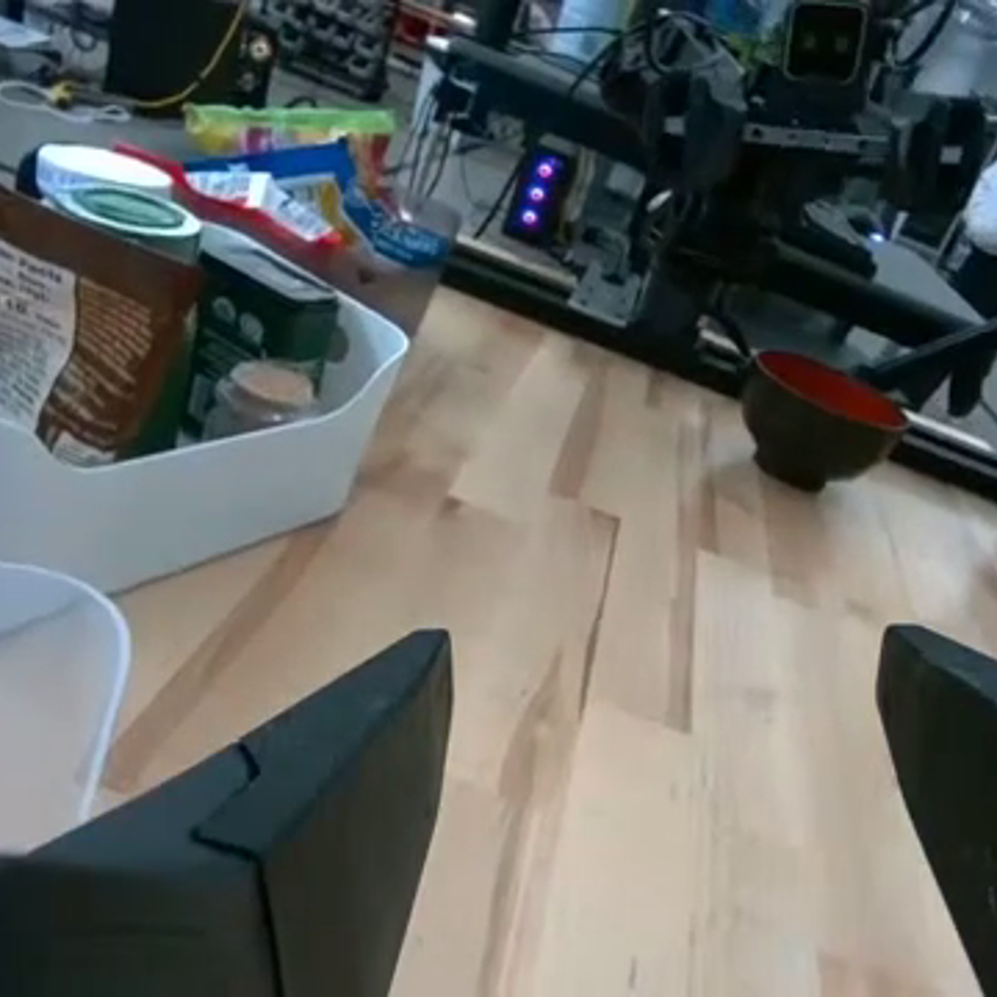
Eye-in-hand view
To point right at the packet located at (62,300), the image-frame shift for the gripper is up.
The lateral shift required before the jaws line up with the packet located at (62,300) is 16.8 cm left.
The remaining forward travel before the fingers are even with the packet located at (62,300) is 17.4 cm.
